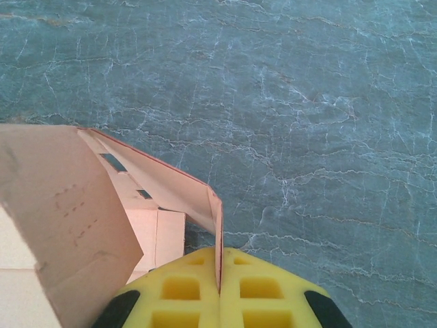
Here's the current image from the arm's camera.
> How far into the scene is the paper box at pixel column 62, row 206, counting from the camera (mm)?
It's roughly 61 millimetres from the lens.
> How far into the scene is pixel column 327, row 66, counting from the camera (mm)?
It's roughly 225 millimetres from the lens.
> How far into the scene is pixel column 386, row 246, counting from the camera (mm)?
It's roughly 175 millimetres from the lens.
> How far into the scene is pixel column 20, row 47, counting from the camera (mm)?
It's roughly 227 millimetres from the lens.
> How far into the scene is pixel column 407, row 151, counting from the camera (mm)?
It's roughly 199 millimetres from the lens.
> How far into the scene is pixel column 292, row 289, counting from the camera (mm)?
It's roughly 64 millimetres from the lens.
